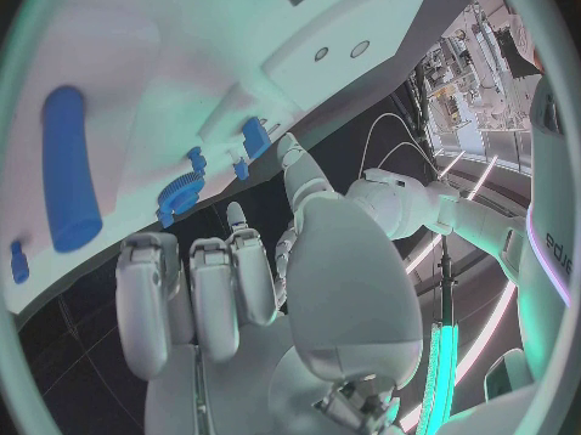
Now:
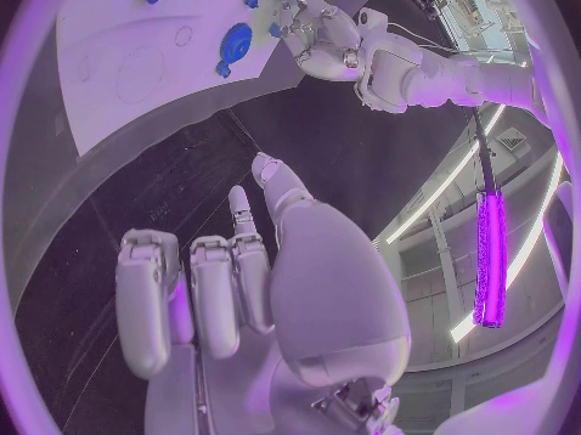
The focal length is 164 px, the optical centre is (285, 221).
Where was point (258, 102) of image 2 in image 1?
hidden
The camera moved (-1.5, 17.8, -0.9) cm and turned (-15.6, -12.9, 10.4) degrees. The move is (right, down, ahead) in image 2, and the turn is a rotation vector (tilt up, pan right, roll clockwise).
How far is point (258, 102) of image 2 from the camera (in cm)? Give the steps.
In image 1: hidden, so can't triangulate
Depth by eye ≈ 89.3 cm
